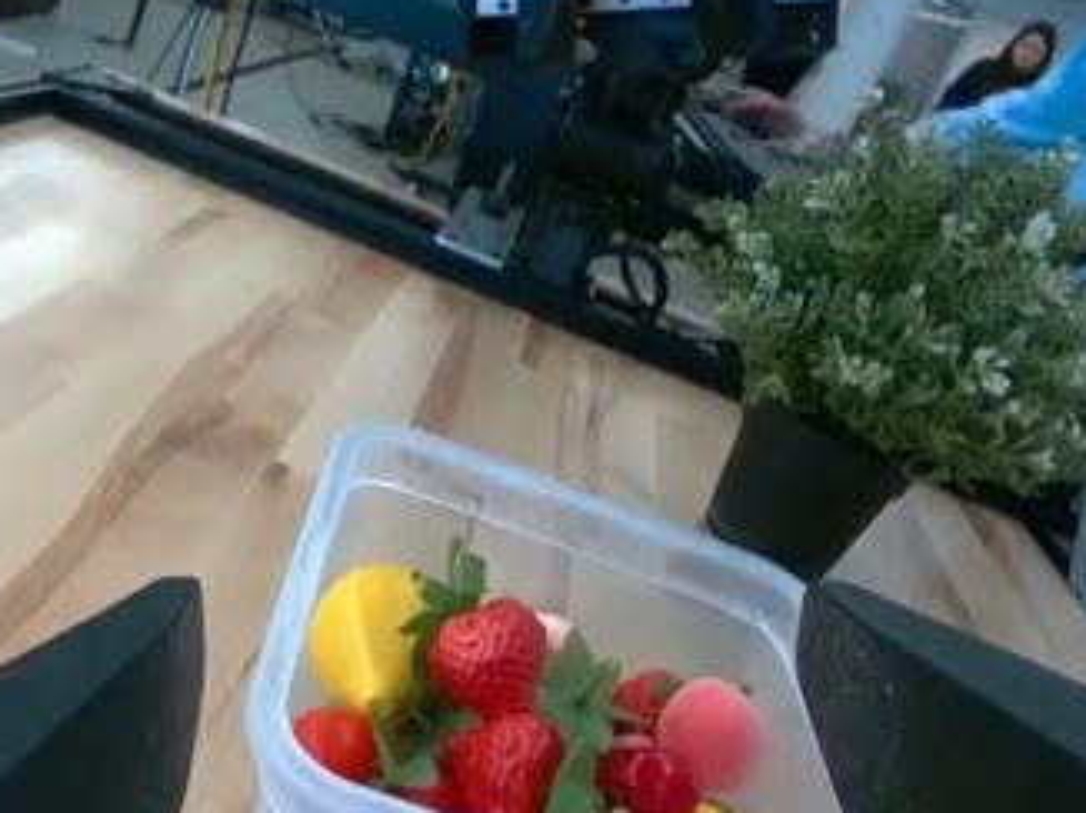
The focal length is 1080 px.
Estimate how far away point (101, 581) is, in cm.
35.0
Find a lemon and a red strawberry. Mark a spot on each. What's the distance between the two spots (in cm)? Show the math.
Lemon: pixel (374, 598), depth ≈ 31.7 cm
Red strawberry: pixel (491, 641), depth ≈ 29.4 cm
Offset in the image plane ≈ 3.4 cm
Depth offset = 31.7 - 29.4 = 2.3 cm
Distance = sqrt(offset in the image plane^2 + depth offset^2) = sqrt(3.4^2 + 2.3^2) = 4.1 cm
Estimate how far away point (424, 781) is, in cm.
27.5
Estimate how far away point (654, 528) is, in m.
0.363
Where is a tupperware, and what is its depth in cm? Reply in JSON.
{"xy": [677, 604], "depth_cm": 36.9}
